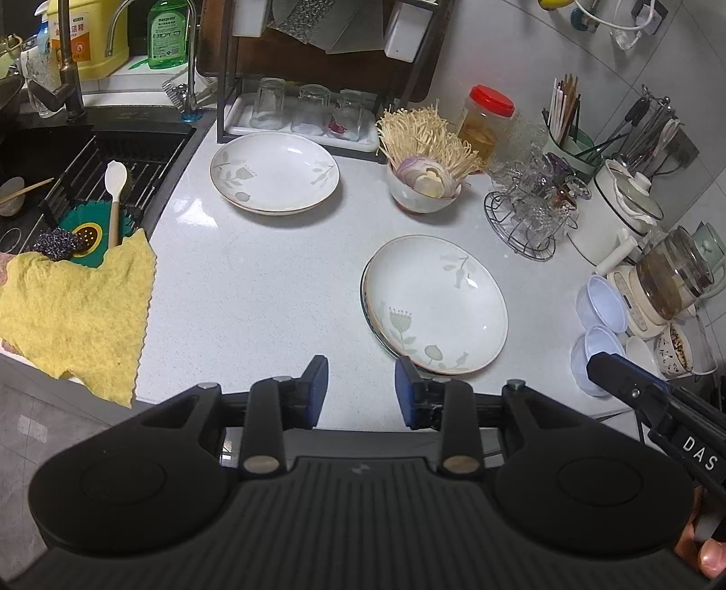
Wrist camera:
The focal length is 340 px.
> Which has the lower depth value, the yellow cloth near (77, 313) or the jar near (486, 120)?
yellow cloth
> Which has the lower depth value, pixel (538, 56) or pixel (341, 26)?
pixel (341, 26)
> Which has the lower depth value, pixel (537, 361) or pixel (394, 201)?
pixel (537, 361)
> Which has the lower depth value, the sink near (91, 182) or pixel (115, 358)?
pixel (115, 358)
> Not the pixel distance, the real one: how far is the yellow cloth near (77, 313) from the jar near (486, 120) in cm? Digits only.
71.6
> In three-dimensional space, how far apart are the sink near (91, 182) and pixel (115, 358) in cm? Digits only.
43.7
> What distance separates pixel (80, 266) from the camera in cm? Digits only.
31.5
